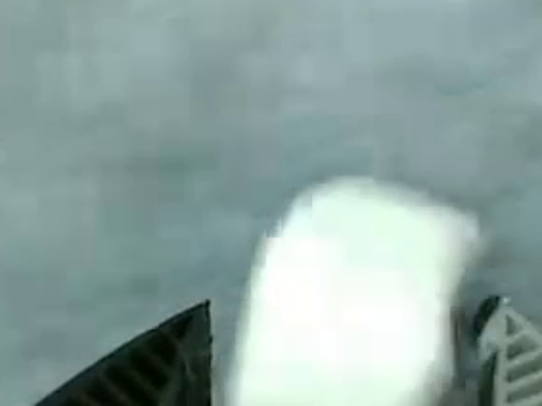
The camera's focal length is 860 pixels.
Please tell me the depth of the white socket block at pixel (338, 382) as seen from the camera. Round it. Don't use digits.
Answer:
four inches
What's the range from the camera to the point at (142, 100)? Round it. Don't use digits.
Answer:
five inches
Estimate the camera's range to the point at (309, 301). Round it. Don't use digits.
Answer:
four inches
Distance of the white socket block at pixel (338, 382) relative to the point at (142, 100)? Round it. Don't use digits.
Answer:
two inches
the camera and the point at (359, 131) less than 2 inches apart?
Answer:
no
What's the z-distance of the point at (123, 223) from the camera? Round it. Don't use digits.
Answer:
five inches
Depth to the point at (336, 58), please. Round it. Don't use digits.
Answer:
five inches
what is distance of the point at (177, 242) to the camera
Round it. Don't use digits.
Answer:
five inches
